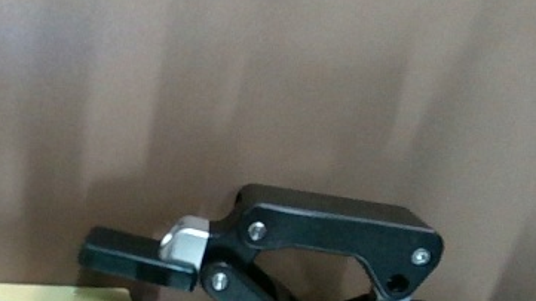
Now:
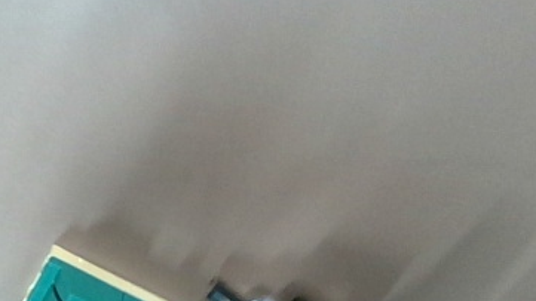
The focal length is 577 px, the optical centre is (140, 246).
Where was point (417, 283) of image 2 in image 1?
[452, 61]
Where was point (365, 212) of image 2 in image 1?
out of view
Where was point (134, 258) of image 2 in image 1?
out of view
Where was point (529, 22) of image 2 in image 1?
out of view
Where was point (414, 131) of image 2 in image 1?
out of view
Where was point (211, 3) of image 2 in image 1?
out of view
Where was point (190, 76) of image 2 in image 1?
out of view
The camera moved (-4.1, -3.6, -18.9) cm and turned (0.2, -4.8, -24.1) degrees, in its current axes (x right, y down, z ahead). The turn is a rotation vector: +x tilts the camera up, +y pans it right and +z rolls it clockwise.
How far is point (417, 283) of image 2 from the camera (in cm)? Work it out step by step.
Same point in image 1: (452, 61)
Lens distortion: small
Corrected for the turn = (452, 61) rotated by (-0.2, 4.8, 24.1) degrees = (568, 215)
Disparity in x = 568 - 417 = 151 px
Pixels from centre = 568 - 140 = 428 px
Depth = (focal length * move right - pixels from centre * move ahead) / disparity = (577 * (-4.1) - 428 * (-18.9)) / 151 = (-2365.7 - (-8089.2)) / 151 = 5723.5 / 151 = 37.9 cm
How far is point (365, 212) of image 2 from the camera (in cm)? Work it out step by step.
Same point in image 1: out of view, so can't triangulate
Depth ~ 36.2 cm
